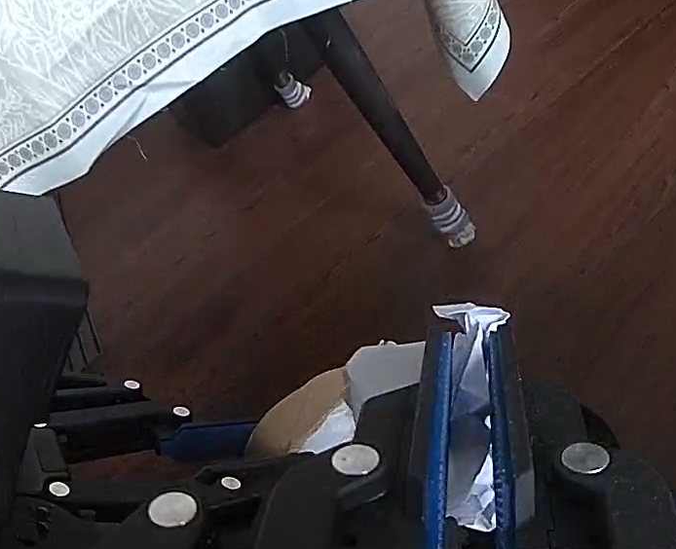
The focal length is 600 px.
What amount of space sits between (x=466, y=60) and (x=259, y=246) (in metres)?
0.53

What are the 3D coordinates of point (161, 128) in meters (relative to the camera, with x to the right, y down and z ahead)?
(-0.421, -0.320, 1.326)

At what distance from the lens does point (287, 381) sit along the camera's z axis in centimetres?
79.1

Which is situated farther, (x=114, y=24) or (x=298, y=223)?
(x=298, y=223)

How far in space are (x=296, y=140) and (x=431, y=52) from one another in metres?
0.33

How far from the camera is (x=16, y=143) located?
0.40 m

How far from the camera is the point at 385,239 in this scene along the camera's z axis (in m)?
0.88

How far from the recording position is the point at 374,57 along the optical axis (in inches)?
46.91

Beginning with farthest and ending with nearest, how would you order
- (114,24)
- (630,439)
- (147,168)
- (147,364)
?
(147,168) → (147,364) → (630,439) → (114,24)

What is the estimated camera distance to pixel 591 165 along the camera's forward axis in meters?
0.81

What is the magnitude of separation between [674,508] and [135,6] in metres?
0.43

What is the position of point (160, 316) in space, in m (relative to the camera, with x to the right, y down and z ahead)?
(-0.293, 0.074, 0.954)

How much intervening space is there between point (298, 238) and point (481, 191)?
0.29 m

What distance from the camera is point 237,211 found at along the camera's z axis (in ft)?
3.41

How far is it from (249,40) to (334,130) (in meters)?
0.64

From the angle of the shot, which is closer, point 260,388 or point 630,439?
point 630,439

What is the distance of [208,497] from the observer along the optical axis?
8.3 cm

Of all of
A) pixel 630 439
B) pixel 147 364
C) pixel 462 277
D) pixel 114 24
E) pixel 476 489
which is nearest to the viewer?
pixel 476 489

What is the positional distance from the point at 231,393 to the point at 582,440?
76.1cm

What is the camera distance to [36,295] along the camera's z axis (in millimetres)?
122

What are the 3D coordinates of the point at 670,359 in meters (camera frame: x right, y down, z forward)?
(0.371, 0.108, 0.603)

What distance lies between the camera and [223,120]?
3.775 feet

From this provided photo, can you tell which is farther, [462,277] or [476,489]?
[462,277]
